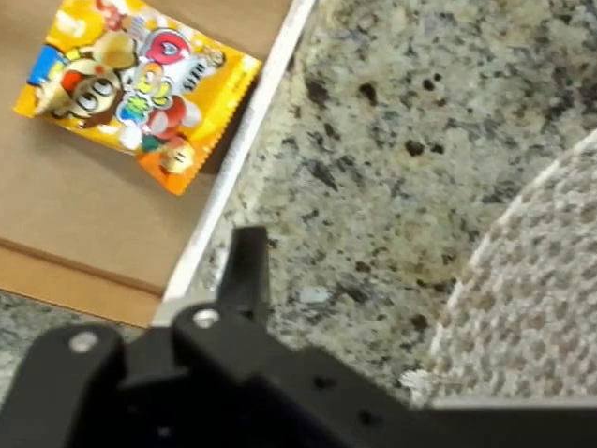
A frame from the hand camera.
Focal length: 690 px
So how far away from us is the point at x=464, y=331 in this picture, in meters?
Roughly 0.349 m.
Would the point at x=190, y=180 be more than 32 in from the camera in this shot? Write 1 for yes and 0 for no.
0
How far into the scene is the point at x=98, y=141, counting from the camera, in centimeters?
Roughly 39.6 cm.
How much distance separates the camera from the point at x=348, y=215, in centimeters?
Roughly 32.7 cm.
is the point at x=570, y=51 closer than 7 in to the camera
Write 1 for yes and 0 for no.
0
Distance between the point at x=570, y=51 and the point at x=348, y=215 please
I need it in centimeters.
Roughly 13.1 cm.
